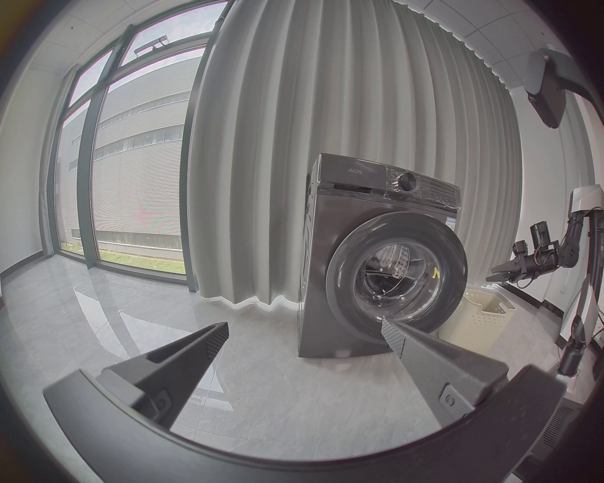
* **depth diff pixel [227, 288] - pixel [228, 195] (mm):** 152
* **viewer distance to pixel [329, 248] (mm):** 516
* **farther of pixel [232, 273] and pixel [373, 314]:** pixel [232, 273]
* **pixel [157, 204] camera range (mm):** 999
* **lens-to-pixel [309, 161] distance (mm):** 795
